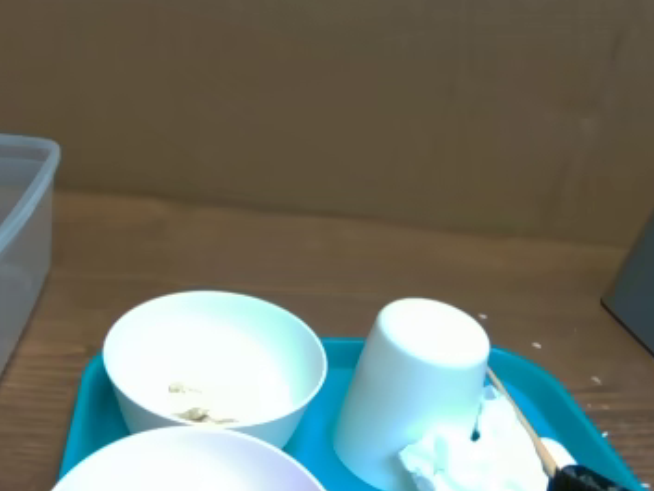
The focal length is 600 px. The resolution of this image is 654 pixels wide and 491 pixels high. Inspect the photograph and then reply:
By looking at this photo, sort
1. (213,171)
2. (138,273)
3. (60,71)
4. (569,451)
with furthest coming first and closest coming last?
1. (213,171)
2. (60,71)
3. (138,273)
4. (569,451)

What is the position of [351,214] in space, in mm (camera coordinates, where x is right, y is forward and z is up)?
(23, 640, 32)

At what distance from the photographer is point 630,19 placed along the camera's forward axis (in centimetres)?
58.8

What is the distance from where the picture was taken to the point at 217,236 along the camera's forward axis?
548 millimetres

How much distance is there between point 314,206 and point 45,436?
0.382 m

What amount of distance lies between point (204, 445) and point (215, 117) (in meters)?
0.389

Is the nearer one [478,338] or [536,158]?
[478,338]

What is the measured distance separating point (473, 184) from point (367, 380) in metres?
0.382

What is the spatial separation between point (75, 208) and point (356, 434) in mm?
371

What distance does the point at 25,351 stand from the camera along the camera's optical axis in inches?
14.17

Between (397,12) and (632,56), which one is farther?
(632,56)

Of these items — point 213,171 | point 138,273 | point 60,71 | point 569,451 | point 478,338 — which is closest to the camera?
point 478,338

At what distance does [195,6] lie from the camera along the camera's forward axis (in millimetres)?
530

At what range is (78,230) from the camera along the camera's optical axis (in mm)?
513

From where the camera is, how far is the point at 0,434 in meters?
0.296

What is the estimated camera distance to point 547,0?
1.869 ft

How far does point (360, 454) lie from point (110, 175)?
0.403 m

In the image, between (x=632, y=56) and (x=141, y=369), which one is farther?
(x=632, y=56)

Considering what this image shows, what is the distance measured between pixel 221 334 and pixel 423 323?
12.6 cm

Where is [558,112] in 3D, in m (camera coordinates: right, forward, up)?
(0.222, 0.619, 0.129)

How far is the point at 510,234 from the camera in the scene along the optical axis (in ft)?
2.208

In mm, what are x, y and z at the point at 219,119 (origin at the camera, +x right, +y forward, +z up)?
(-105, 578, 121)

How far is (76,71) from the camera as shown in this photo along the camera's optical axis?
54.0cm
